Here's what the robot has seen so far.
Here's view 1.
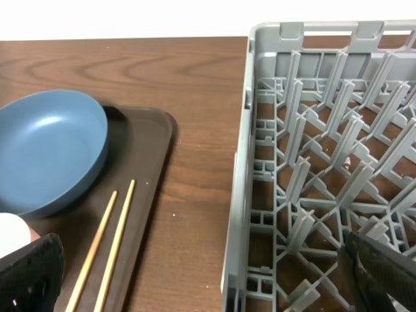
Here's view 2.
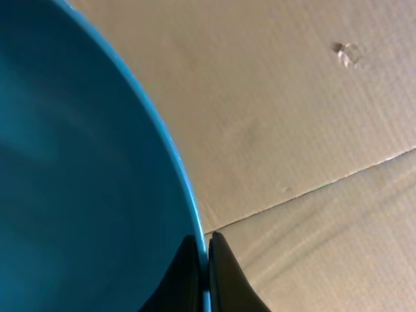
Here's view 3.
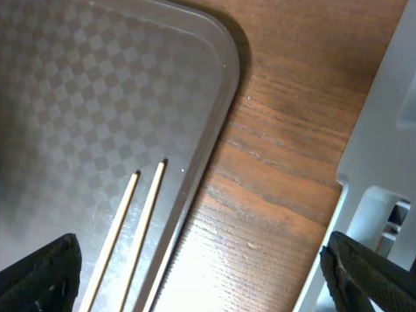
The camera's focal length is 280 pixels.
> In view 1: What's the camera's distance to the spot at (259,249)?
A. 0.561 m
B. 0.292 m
B. 0.292 m
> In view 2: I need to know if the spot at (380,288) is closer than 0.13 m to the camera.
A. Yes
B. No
B. No
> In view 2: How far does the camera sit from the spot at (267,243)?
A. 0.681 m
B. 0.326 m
B. 0.326 m
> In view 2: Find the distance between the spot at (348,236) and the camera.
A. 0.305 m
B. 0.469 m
A. 0.305 m
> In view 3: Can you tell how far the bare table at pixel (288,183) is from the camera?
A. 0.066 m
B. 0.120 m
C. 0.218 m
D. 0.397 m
C. 0.218 m
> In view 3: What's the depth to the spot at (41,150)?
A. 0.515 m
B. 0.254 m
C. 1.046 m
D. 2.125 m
B. 0.254 m
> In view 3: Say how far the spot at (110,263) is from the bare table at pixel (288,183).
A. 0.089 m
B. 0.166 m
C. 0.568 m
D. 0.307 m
B. 0.166 m
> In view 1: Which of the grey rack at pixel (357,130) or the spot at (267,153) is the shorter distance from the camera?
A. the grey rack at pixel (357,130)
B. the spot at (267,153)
A. the grey rack at pixel (357,130)
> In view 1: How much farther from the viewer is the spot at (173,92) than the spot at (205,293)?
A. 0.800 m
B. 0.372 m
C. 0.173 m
C. 0.173 m
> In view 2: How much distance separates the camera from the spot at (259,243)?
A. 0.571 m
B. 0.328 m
B. 0.328 m
